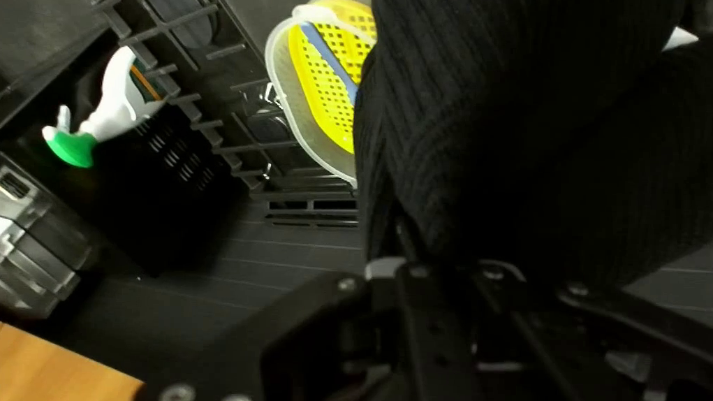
From where the picture was taken, the spot at pixel [211, 61] is about 29.2 in away.
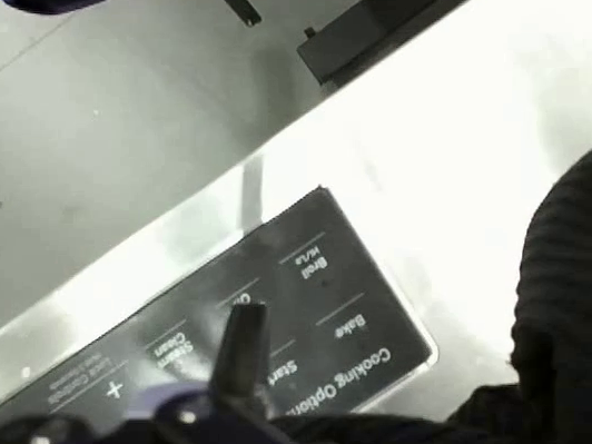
From where the picture was taken, the spot at pixel [111, 224] is about 49.5 in away.
